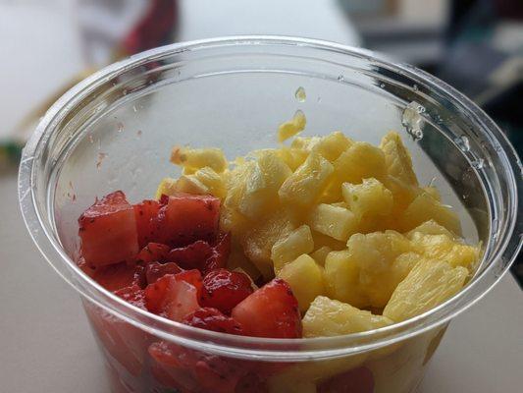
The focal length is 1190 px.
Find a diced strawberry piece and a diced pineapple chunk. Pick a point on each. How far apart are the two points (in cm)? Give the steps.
Diced strawberry piece: at (109, 231), depth ≈ 28.4 cm
Diced pineapple chunk: at (339, 318), depth ≈ 26.4 cm
Offset in the image plane ≈ 5.7 cm
Depth offset = 28.4 - 26.4 = 2.0 cm
Straight-line distance = √(offset in the image plane² + depth offset²) = √(5.7² + 2.0²) = 6.0 cm
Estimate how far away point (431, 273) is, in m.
0.273
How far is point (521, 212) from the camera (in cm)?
28.7
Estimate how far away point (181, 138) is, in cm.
34.4
